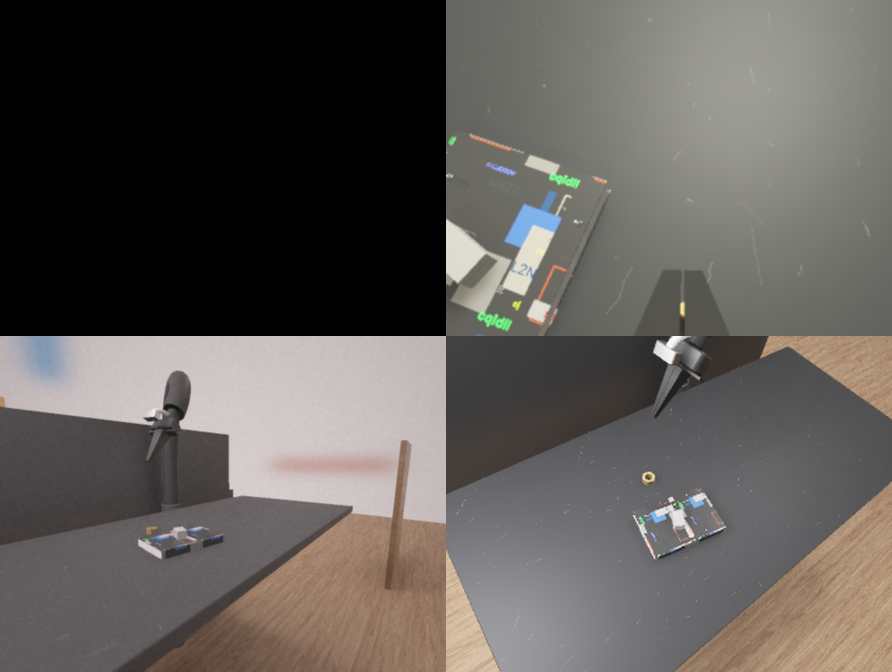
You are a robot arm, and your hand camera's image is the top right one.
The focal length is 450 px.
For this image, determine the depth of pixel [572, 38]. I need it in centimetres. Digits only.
44.1
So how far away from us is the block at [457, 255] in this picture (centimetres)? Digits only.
31.2
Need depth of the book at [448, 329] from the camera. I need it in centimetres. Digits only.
31.4
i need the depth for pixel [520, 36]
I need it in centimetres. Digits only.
44.4
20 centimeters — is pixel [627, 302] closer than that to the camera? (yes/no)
No.
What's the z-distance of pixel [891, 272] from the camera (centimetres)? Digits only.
34.4
